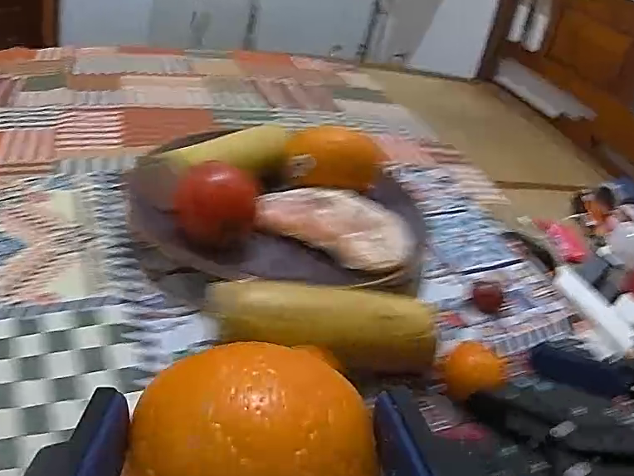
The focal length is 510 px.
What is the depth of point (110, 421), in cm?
10.1
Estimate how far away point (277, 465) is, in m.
0.098
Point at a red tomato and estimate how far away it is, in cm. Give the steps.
Position in the image: (213, 197)
Endpoints: (207, 246), (222, 163)
Span in the image = √((222 − 207)² + (246 − 163)²) = 84 px
True span ≈ 4.6 cm
Distance = focal length × true span / span in the image = 510 × 4.6 / 84 = 27.9 cm
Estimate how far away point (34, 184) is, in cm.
34.5
